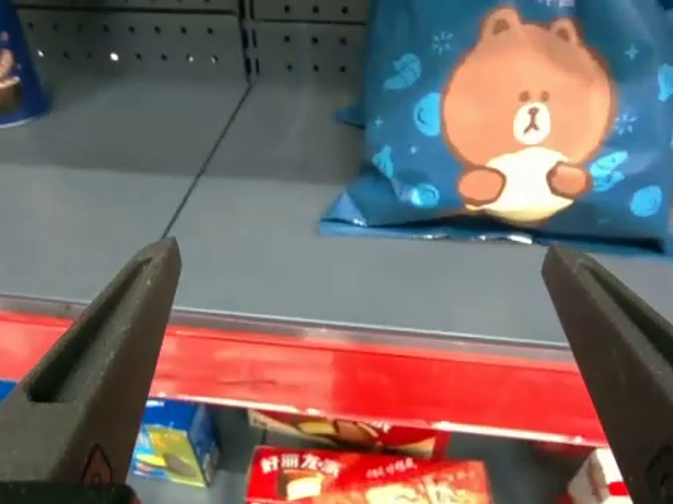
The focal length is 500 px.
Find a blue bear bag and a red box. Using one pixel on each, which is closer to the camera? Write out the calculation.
Blue bear bag: at (518, 112), depth ~ 26.3 cm
Red box: at (318, 489), depth ~ 50.1 cm
Depths: 26.3 < 50.1
Answer: blue bear bag
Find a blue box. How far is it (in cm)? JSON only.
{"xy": [176, 449], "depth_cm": 54.2}
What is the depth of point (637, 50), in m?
0.245
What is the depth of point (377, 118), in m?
0.282
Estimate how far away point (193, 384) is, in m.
0.268
